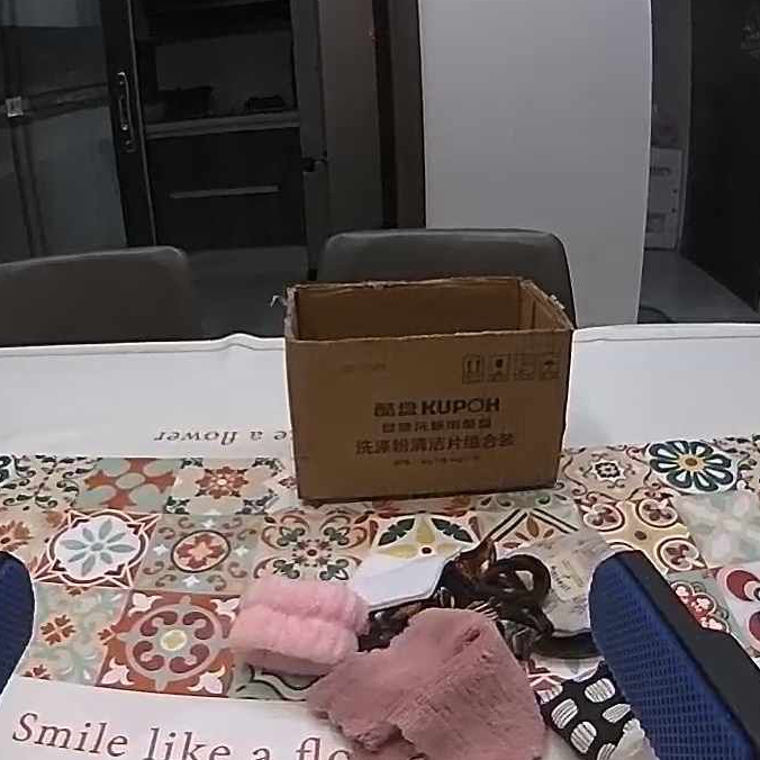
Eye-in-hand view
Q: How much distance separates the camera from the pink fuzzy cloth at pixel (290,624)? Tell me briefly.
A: About 40.0 cm.
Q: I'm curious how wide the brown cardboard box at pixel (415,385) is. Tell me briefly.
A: About 22.7 cm, judging by the image.
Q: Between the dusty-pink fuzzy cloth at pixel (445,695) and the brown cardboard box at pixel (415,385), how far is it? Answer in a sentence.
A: That's roughly 25.6 cm.
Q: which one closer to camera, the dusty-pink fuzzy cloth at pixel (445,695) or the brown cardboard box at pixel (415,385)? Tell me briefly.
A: Should be the dusty-pink fuzzy cloth.
